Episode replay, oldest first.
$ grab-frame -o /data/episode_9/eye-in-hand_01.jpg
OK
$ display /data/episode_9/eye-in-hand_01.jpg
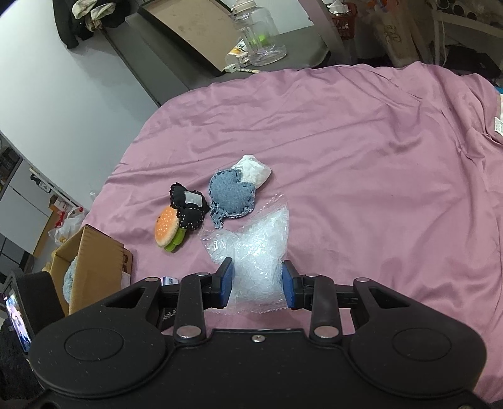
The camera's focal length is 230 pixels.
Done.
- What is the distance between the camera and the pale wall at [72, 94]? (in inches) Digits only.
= 36.9
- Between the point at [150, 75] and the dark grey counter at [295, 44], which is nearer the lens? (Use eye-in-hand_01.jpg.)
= dark grey counter at [295, 44]
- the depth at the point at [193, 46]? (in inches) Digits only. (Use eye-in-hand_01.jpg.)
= 23.4
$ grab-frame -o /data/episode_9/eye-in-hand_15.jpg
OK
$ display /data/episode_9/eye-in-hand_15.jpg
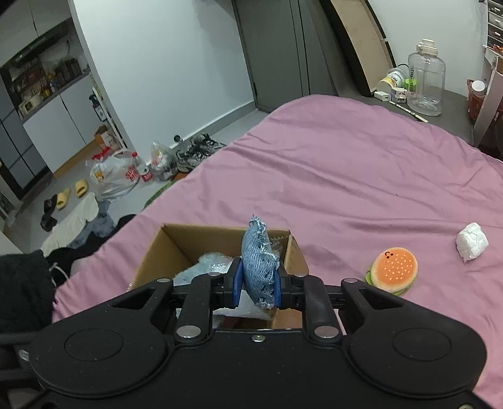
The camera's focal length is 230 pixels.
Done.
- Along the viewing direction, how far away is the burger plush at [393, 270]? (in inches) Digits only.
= 7.9
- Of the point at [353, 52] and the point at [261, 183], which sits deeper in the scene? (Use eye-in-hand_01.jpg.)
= point at [353, 52]
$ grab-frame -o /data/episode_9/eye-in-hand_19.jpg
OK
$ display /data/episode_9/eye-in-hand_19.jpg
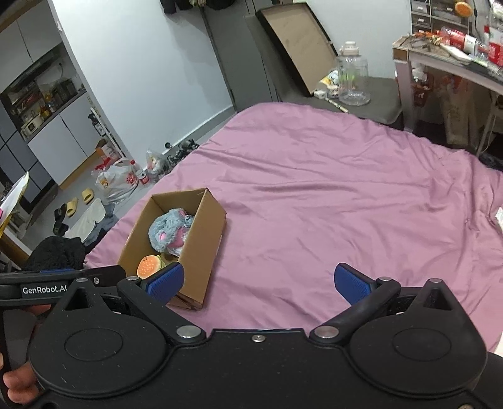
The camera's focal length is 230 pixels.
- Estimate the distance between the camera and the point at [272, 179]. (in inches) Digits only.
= 19.7
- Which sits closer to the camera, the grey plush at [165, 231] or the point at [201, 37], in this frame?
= grey plush at [165, 231]
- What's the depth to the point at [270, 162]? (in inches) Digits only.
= 21.1
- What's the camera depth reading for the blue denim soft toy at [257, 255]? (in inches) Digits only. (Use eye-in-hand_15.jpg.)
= 4.8
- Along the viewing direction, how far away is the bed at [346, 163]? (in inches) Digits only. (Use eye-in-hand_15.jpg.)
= 14.2
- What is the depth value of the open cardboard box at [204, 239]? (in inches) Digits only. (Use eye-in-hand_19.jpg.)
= 14.5
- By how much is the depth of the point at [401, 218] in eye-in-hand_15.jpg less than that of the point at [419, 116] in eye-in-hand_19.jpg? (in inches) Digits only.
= 19.4
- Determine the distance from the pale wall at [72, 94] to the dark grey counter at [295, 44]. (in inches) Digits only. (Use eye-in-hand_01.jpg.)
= 50.0
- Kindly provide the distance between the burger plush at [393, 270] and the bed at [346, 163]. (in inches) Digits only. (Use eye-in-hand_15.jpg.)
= 8.2
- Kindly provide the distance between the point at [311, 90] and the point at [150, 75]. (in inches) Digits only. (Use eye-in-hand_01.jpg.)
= 53.5
